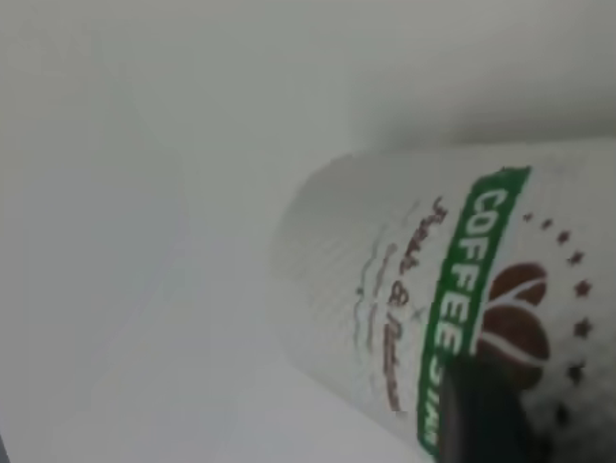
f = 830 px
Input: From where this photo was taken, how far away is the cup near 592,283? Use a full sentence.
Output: Relative to the camera, the cup near 592,283 sits at a depth of 11.6 cm.
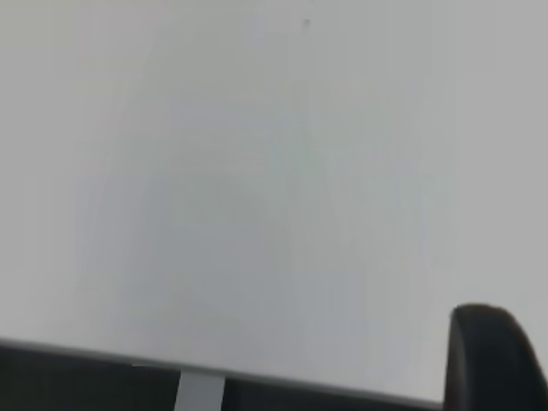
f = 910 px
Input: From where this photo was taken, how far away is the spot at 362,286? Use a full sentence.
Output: Relative to the camera, the spot at 362,286 sits at a depth of 48.8 cm.
